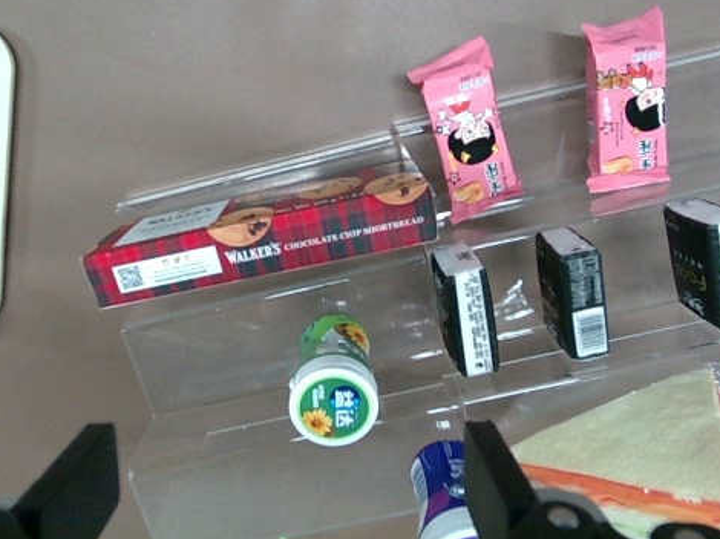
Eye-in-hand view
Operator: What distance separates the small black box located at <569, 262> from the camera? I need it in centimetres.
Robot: About 36.0 centimetres.
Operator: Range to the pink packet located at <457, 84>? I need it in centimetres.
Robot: About 41.1 centimetres.
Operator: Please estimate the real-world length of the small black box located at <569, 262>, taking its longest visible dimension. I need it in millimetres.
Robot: About 86 millimetres.
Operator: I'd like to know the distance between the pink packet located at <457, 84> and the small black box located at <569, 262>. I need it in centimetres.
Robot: About 14.3 centimetres.
